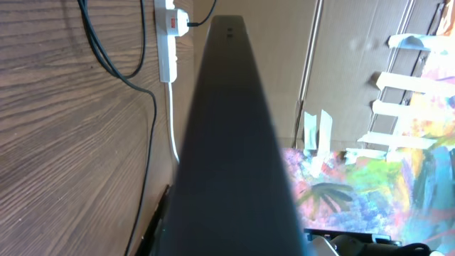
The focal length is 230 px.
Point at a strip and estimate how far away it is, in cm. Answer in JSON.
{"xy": [400, 141], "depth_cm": 102.5}
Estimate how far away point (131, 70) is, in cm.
37.3
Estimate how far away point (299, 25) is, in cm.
84.8
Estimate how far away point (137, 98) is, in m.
0.406
